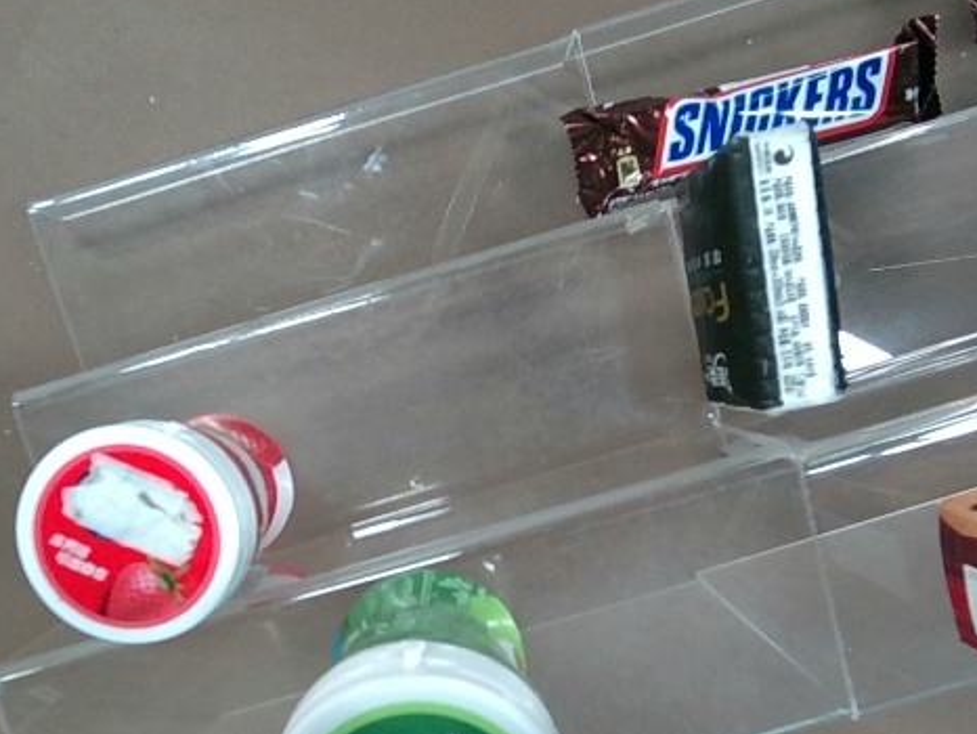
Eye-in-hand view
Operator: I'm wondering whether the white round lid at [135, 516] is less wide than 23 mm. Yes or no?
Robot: No.
